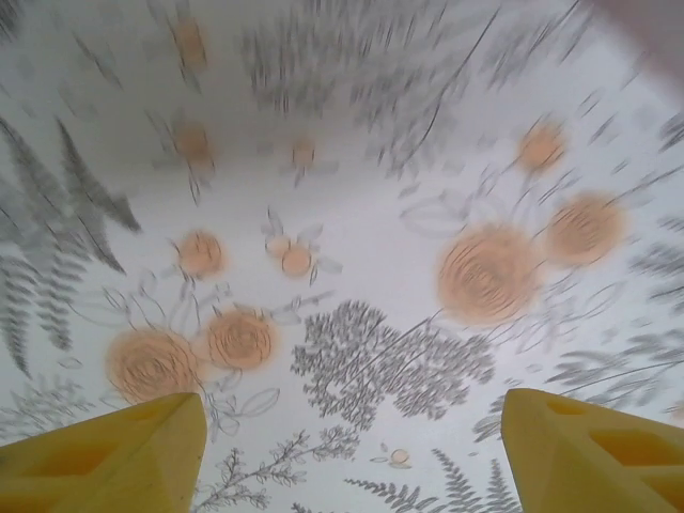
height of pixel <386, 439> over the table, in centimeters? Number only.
0.0

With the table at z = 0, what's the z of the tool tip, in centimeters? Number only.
8.0

